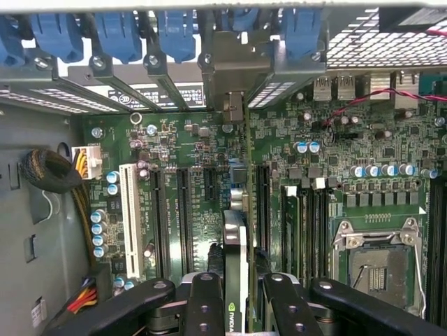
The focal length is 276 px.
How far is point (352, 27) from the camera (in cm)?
11.3
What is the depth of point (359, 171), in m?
0.215
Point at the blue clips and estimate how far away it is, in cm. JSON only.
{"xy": [119, 33], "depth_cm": 8.7}
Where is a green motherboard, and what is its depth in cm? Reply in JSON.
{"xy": [210, 163], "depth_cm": 21.5}
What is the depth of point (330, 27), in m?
0.112
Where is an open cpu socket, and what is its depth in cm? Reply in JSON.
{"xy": [377, 266], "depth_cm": 22.7}
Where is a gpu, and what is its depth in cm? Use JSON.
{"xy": [235, 261], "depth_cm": 13.2}
